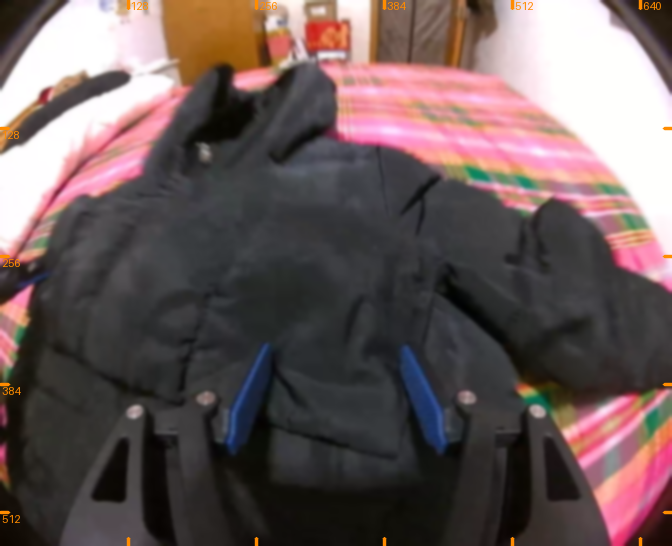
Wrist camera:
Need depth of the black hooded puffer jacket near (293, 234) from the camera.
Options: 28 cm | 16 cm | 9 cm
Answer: 16 cm
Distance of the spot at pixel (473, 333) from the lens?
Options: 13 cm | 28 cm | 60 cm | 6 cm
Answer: 13 cm
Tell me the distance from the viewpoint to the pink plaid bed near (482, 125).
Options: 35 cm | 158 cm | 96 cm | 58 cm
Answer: 35 cm
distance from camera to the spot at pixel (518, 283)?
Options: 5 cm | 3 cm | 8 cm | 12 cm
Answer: 12 cm
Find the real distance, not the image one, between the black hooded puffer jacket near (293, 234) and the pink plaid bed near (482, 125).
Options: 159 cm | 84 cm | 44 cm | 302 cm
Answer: 44 cm
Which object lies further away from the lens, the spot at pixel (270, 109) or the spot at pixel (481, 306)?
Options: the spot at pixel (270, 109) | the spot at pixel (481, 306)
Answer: the spot at pixel (270, 109)
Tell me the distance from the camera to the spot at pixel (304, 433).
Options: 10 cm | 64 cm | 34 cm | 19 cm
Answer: 10 cm
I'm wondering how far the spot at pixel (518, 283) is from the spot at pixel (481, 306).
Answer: 3 cm.
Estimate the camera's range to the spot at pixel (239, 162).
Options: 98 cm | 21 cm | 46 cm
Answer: 21 cm
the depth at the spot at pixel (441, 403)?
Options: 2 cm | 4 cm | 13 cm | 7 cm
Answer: 7 cm
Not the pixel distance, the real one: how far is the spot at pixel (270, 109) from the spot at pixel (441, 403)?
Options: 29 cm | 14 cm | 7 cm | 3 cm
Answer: 29 cm
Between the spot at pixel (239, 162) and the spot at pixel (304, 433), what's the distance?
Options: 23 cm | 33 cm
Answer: 23 cm
